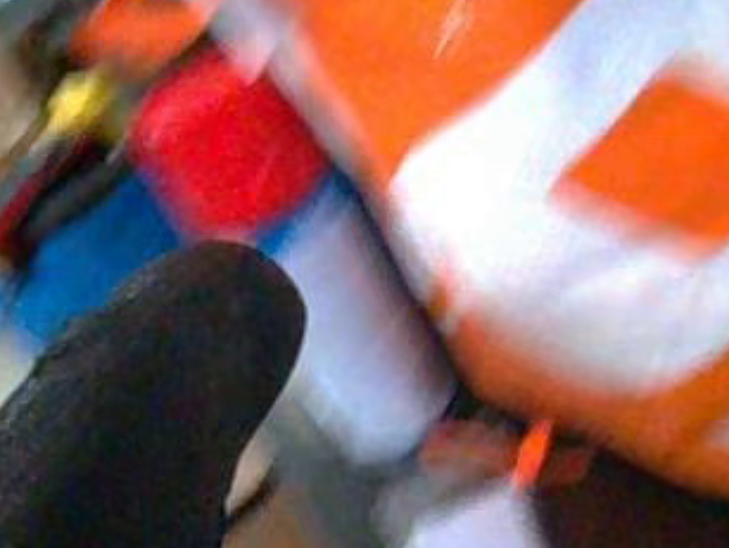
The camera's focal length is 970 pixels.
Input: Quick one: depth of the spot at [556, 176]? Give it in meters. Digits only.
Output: 0.262
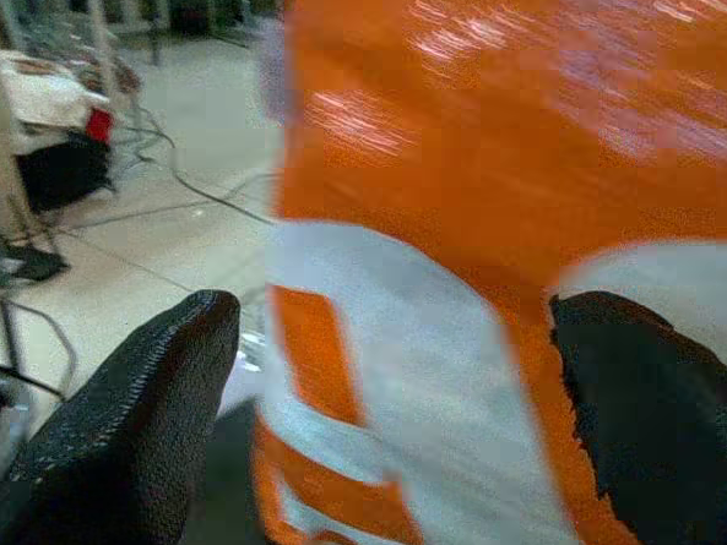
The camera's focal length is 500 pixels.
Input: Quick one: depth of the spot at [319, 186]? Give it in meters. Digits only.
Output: 0.188
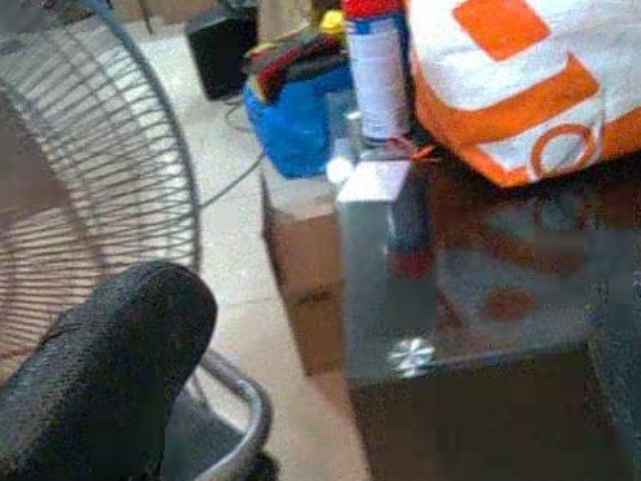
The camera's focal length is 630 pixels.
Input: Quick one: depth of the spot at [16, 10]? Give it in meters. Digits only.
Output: 0.348
